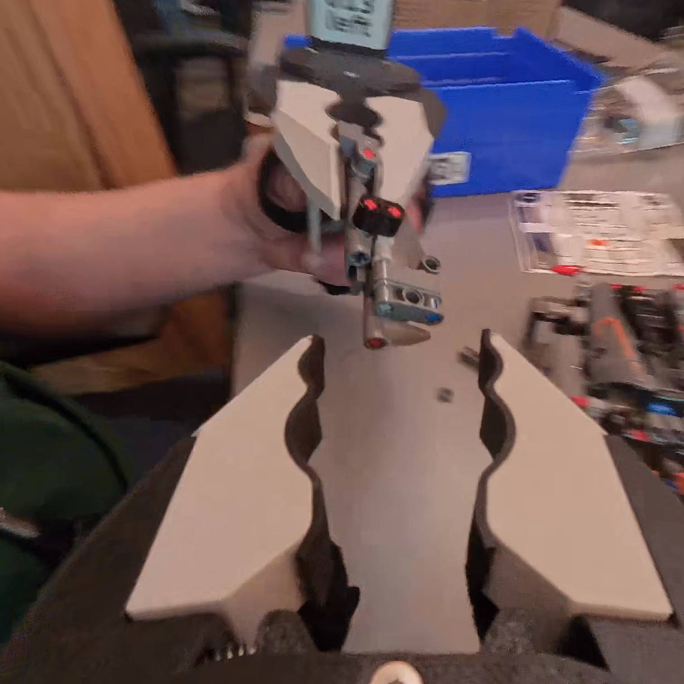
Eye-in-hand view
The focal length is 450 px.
Prompt: i need the depth for the instruction sheet seen at (607, 234)
Round it. Reply in plain English.
Response: Roughly 39 centimetres from the viewpoint.

Prompt: I want the depth gap: how far behind pixel (378, 164) is pixel (223, 306)? Round it. Reply in plain English.
Response: Something like 62 centimetres.

Prompt: Please verify whether the lens is less than 10 centimetres from pixel (385, 606). True or false?
Response: false

Prompt: Quick one: depth of pixel (28, 147)? Round it. Reply in plain English.
Response: 52 centimetres from the camera.

Prompt: Give the depth of pixel (162, 509) relative to the camera. Round it. Reply in plain English.
Response: That's 8 centimetres.

Prompt: Pixel (342, 640) is how far from the camera? Round it. Reply in plain English.
Response: The depth is 19 centimetres.

Prompt: Compute the depth of pixel (67, 484) in camera coordinates. Round it. Reply in plain English.
Response: About 23 centimetres.

